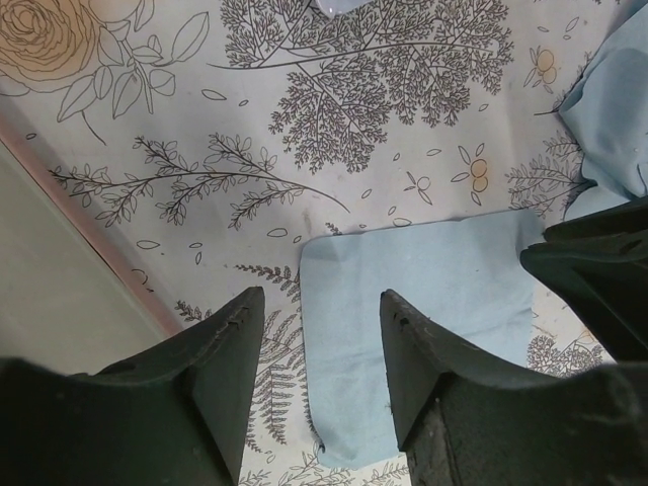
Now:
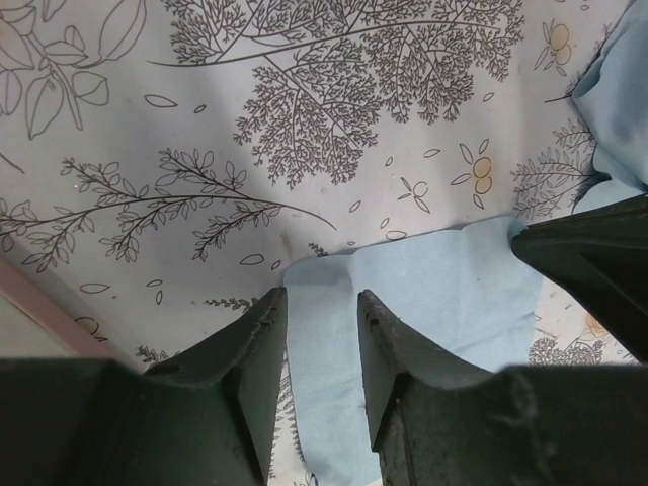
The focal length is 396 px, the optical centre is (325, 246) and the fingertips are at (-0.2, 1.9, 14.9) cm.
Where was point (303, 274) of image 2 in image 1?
[319, 250]
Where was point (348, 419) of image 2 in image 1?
[355, 393]
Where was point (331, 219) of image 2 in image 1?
[346, 203]
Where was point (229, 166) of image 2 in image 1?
[263, 151]
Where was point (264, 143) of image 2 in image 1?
[293, 134]
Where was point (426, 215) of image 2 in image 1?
[429, 206]
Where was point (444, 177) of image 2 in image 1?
[445, 174]
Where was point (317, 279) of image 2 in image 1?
[331, 256]
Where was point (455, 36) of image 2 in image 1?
[453, 56]
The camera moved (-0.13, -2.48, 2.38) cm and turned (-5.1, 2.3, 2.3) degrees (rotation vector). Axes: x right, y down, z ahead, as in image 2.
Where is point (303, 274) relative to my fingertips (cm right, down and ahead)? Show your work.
Same point in image 1: (319, 250)
Lens distortion: small
Corrected for the turn = (319, 250) rotated by (5.1, -2.3, -2.3) degrees = (302, 215)
Parallax in y = 215 - 274 = -59 px
Pixels from centre = 215 - 246 = -31 px
Depth = (focal length * move down - pixels from centre * move ahead) / parallax = (396 * (-2.48) - (-31) * 2.38) / (-59) = (-982.08 - (-73.78)) / (-59) = -908.3 / (-59) = 15.4 cm
Right of the camera = (x - centre x) * depth / focal length = (303 - 325) * 15.4 / 396 = -0.9 cm
Down from the camera = (y - centre y) * depth / focal length = (274 - 246) * 15.4 / 396 = 1.1 cm
From the fingertips = (right, down, depth) - fingertips = (-0.9, 1.1, 15.4) - (-0.2, 1.9, 14.9) = (-0.7, -0.8, 0.5) cm
If I closed now, would that point be between the fingertips? maybe
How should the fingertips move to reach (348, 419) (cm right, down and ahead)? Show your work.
Same point in image 1: (355, 393)
Lens distortion: small
Corrected for the turn = (355, 393) rotated by (5.1, -2.3, -2.3) degrees = (343, 353)
Parallax in y = 353 - 419 = -66 px
Pixels from centre = 353 - 246 = 107 px
Depth = (focal length * move down - pixels from centre * move ahead) / parallax = (396 * (-2.48) - 107 * 2.38) / (-66) = (-982.08 - 254.66) / (-66) = -1236.74 / (-66) = 18.7 cm
Right of the camera = (x - centre x) * depth / focal length = (348 - 325) * 18.7 / 396 = 1.1 cm
Down from the camera = (y - centre y) * depth / focal length = (419 - 246) * 18.7 / 396 = 8.2 cm
From the fingertips = (right, down, depth) - fingertips = (1.1, 8.2, 18.7) - (-0.2, 1.9, 14.9) = (1.3, 6.3, 3.8) cm
If I closed now, would that point be between the fingertips? no
